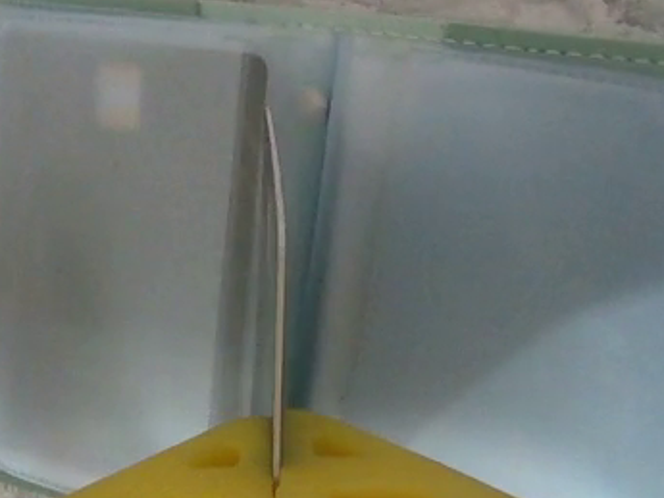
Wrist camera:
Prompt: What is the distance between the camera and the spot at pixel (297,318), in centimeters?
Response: 13.6 centimeters.

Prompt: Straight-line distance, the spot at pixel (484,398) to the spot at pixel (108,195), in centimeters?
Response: 7.9 centimeters.

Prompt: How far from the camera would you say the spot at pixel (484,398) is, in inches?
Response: 5.0 inches.

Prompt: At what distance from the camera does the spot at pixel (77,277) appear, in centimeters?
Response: 15.1 centimeters.

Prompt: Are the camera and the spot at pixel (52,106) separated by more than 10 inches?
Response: No.

